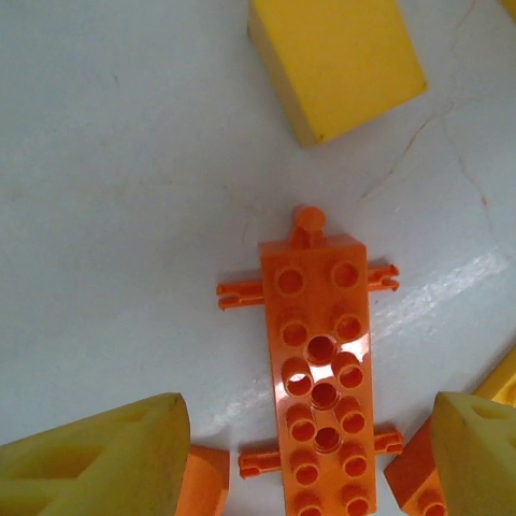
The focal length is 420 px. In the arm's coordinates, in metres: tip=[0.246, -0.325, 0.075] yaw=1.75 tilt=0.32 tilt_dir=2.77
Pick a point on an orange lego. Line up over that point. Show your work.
Orange lego: pixel (317, 282)
Where the gripper would land: (289, 354)
Gap right in the image ≈ 0.009 m
Gap up in the image ≈ 0.022 m
Image right, in the arm's axes = (cos(yaw), sin(yaw)) = (cos(1.75), sin(1.75)) = (-0.178, 0.984)
Image up, in the arm's axes = (-sin(yaw), cos(yaw)) = (-0.984, -0.178)
Move = gap right * image right + gap up * image up = 0.009 * (-0.178, 0.984) + 0.022 * (-0.984, -0.178) = (-0.023, 0.005) m
New position = tip + move = (0.246, -0.325) + (-0.023, 0.005) = (0.223, -0.320) m
Length of the move = sqrt((-0.023)^2 + 0.005^2) = 0.024 m
Lined up already (within 0.02 m)? 0.024 >= 0.02, so no
